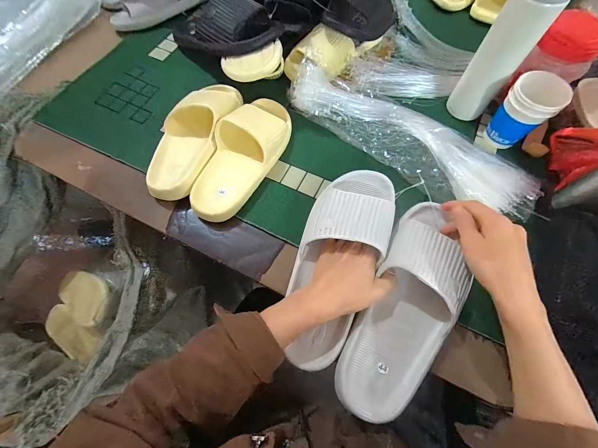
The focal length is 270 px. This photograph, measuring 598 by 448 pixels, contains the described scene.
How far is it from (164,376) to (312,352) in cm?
16.2

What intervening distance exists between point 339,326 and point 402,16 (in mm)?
661

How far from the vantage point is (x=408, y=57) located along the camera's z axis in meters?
0.552

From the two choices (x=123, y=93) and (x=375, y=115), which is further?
(x=123, y=93)

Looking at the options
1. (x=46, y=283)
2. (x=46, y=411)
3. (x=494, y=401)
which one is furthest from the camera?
(x=46, y=283)

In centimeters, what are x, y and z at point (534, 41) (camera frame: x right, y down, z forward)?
(32.4, -25.2, 36.8)

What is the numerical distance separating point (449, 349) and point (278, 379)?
0.763ft

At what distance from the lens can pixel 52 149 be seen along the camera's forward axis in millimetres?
571

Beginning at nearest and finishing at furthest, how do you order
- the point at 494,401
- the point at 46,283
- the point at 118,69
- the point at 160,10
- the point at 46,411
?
the point at 494,401 → the point at 46,411 → the point at 118,69 → the point at 160,10 → the point at 46,283

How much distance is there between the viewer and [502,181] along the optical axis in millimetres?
398

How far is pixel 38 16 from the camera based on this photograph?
0.582 m

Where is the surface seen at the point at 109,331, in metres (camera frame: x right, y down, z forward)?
(-0.364, 0.206, 0.514)

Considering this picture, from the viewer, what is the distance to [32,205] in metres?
0.653

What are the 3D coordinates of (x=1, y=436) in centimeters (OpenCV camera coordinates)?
(-40.7, 29.2, 36.8)

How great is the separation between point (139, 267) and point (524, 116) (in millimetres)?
748

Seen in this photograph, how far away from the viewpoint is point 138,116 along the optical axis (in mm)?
526

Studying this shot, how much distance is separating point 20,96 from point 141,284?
43.0 centimetres

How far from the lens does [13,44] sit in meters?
0.544

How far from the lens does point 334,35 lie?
1.679 ft

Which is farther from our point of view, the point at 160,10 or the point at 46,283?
the point at 46,283

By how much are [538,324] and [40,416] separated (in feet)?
2.150

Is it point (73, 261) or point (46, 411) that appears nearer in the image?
point (46, 411)

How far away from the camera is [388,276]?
1.094 ft
